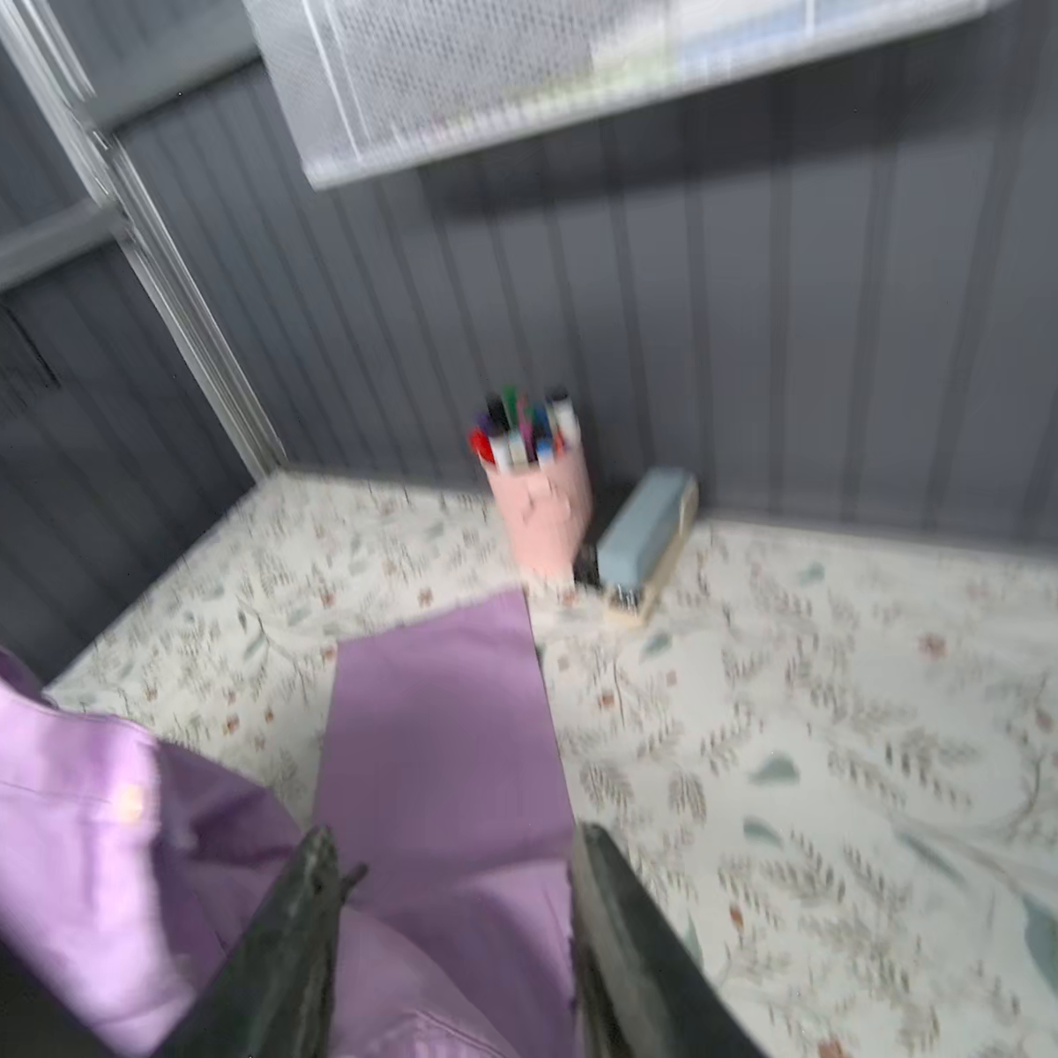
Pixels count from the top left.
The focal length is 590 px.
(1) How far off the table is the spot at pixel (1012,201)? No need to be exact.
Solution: 9 in.
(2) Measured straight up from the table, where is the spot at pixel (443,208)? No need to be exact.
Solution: 11 in.
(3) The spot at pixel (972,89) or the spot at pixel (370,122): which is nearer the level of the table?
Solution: The spot at pixel (972,89).
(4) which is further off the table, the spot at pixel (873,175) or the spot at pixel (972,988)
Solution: The spot at pixel (873,175).
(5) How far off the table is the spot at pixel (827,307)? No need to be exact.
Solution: 7 in.
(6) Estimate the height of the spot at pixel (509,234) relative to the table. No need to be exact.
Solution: 10 in.
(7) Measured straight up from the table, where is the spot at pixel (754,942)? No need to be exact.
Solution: 0 in.
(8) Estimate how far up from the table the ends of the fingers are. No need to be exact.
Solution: 12 in.
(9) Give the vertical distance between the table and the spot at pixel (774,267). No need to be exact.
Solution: 8 in.
